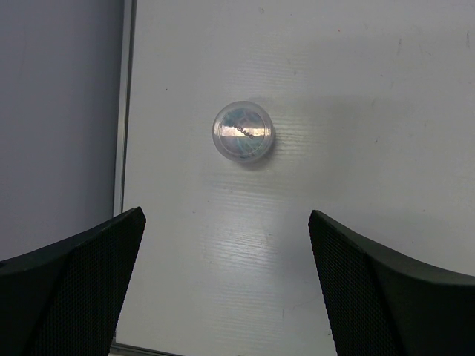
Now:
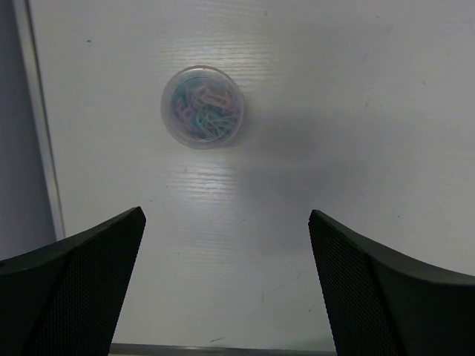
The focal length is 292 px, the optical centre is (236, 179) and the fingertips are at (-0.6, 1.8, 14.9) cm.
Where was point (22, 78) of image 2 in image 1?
[115, 115]
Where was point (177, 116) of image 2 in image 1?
[223, 137]
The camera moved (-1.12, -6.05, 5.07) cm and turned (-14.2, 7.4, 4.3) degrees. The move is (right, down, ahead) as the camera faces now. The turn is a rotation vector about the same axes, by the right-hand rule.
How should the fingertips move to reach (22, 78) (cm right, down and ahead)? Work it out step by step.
In image 1: (115, 115)
Lens distortion: small
Corrected for the turn = (115, 115) rotated by (14.2, -7.4, -4.3) degrees = (46, 38)
Disparity in y = 38 - 78 = -40 px
Pixels from centre = 38 - 179 = -141 px
Depth = (focal length × move down - pixels from centre × move ahead) / disparity = (292 × (-6.05) - (-141) × 5.07) / (-40) = (-1766.6 - (-714.87)) / (-40) = -1051.73 / (-40) = 26.3 cm
Right of the camera ≈ -19.6 cm
Down from the camera ≈ -9.2 cm
Offset = (right, down, depth) - fingertips = (-19.6, -9.2, 26.3) - (-0.6, 1.8, 14.9) = (-19.0, -11.0, 11.4) cm
Would the fingertips close on that exact spot? no
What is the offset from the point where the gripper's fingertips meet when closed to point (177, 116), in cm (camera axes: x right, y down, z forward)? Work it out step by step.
In image 1: (223, 137)
Lens distortion: small
Corrected for the turn = (223, 137) rotated by (14.2, -7.4, -4.3) degrees = (176, 60)
Disparity in y = 60 - 116 = -56 px
Pixels from centre = 60 - 179 = -119 px
Depth = (focal length × move down - pixels from centre × move ahead) / disparity = (292 × (-6.05) - (-119) × 5.07) / (-56) = (-1766.6 - (-603.33)) / (-56) = -1163.27 / (-56) = 20.8 cm
Right of the camera = (x - centre x) × depth / focal length = (177 - 236) × 20.8 / 292 = -4.2 cm
Down from the camera = (y - centre y) × depth / focal length = (116 - 179) × 20.8 / 292 = -4.5 cm
Offset = (right, down, depth) - fingertips = (-4.2, -4.5, 20.8) - (-0.6, 1.8, 14.9) = (-3.6, -6.3, 5.9) cm
Would the fingertips close on that exact spot? no
